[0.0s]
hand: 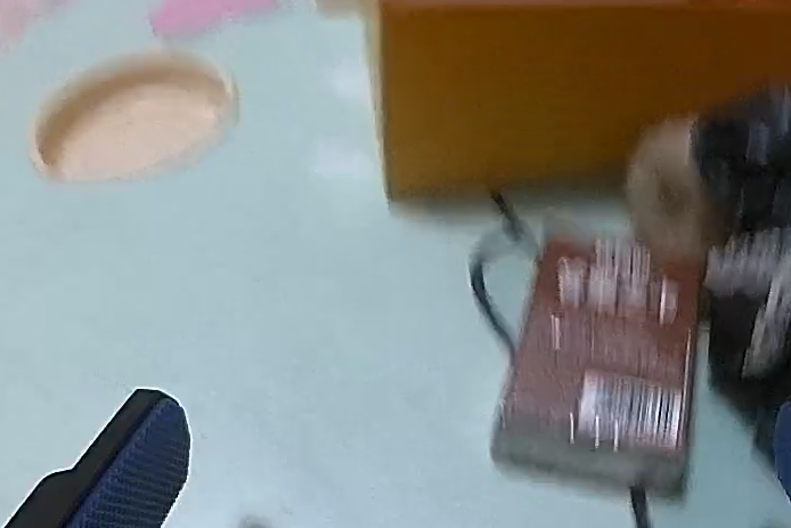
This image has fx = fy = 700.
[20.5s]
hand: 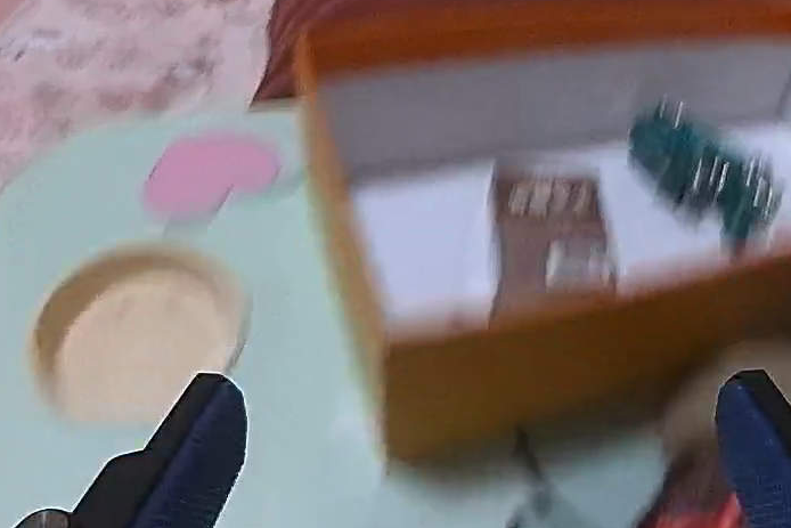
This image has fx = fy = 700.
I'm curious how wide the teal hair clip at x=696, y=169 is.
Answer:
35 millimeters
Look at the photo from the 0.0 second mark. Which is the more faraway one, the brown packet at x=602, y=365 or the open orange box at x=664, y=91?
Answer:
The open orange box
